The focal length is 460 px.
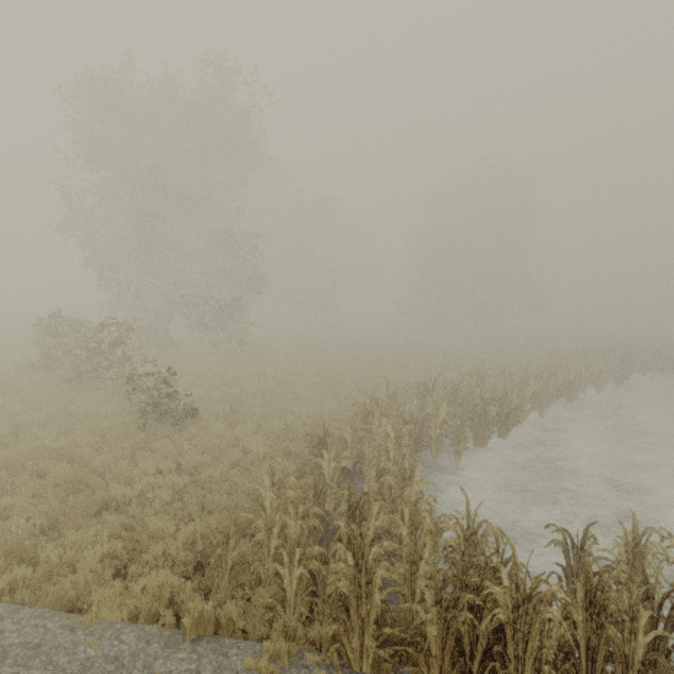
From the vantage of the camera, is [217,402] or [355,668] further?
[217,402]

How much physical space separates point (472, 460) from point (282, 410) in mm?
6180

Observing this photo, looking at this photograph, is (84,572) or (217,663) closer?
(217,663)

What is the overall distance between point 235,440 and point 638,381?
27923 mm

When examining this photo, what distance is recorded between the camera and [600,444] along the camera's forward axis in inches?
705

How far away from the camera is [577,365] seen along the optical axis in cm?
2650

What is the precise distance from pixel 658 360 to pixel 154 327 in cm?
3328

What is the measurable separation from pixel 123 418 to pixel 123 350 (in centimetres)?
390

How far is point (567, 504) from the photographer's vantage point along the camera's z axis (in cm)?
1278

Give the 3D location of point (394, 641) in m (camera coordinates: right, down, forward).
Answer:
(0.69, 3.87, 6.48)

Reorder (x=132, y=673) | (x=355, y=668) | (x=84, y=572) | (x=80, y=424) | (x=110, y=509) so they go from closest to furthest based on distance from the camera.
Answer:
(x=132, y=673) → (x=355, y=668) → (x=84, y=572) → (x=110, y=509) → (x=80, y=424)

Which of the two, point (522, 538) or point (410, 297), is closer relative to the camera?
point (522, 538)

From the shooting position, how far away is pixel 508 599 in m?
5.62

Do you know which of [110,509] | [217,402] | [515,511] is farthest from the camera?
[217,402]

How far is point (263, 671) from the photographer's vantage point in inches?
222

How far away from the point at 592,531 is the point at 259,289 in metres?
22.4

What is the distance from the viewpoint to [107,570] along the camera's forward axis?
7.30 m
